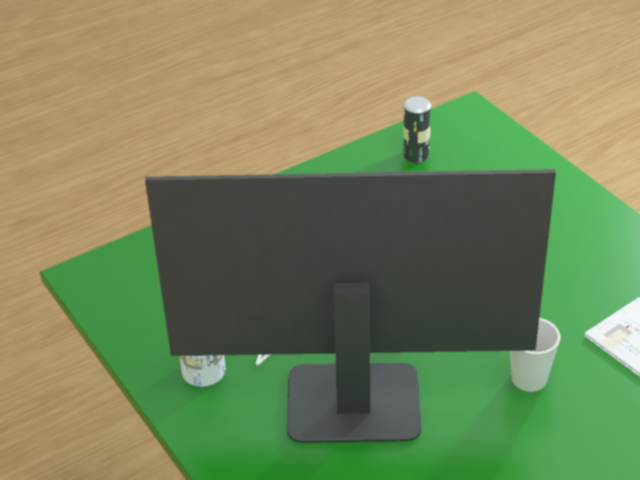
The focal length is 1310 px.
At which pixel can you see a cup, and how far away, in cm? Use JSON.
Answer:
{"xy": [538, 362], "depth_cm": 213.0}

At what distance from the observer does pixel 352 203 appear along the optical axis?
1.892m

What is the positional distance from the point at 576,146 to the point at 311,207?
2197 mm

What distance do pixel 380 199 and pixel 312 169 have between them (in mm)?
788

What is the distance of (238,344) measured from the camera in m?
2.084

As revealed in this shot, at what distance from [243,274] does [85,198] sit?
1923 mm

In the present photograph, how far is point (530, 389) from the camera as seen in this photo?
7.170 feet

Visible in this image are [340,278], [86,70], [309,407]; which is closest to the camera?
[340,278]

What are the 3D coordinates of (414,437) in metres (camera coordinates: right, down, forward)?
(0.153, 0.319, 2.112)

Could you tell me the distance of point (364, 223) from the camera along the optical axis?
1916 mm

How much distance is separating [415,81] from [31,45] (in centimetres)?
132.0

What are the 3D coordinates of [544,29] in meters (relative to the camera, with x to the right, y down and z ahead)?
(0.762, -0.715, 4.435)

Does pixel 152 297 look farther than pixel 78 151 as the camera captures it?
No

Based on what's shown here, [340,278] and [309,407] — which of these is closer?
[340,278]

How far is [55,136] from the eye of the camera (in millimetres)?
4049

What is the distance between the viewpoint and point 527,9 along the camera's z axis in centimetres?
453.5

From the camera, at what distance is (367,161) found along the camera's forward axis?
2.678m

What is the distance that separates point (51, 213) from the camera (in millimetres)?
3766
